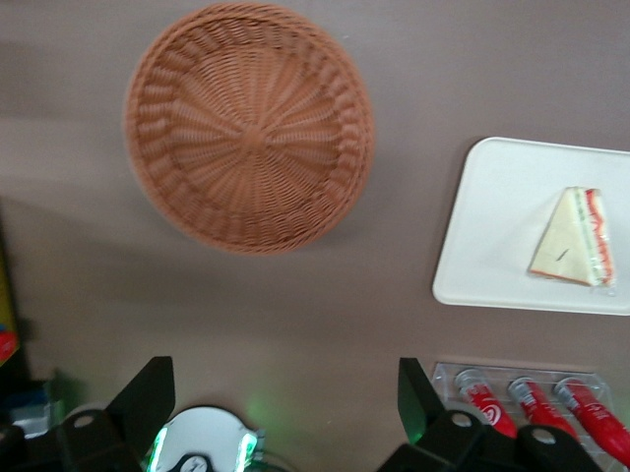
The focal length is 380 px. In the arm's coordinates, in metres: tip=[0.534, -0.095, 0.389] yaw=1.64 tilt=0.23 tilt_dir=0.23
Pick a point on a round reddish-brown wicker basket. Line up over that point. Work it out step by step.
Round reddish-brown wicker basket: at (250, 123)
Where the gripper would land: (295, 173)
Error right in the image ≈ -0.055 m
Error up in the image ≈ 0.066 m
Image right, in the arm's axes = (cos(yaw), sin(yaw)) = (cos(1.64), sin(1.64)) = (-0.069, 0.998)
Image up, in the arm's axes = (-sin(yaw), cos(yaw)) = (-0.998, -0.069)
Move = error right × image right + error up × image up = -0.055 × (-0.069, 0.998) + 0.066 × (-0.998, -0.069) = (-0.062, -0.059) m
Goal = tip + move = (0.534, -0.095) + (-0.062, -0.059) = (0.472, -0.154) m
Length of the move = √((-0.062)² + (-0.059)²) = 0.086 m
Lined up already (within 0.02 m)? 0.086 ≥ 0.02, so no
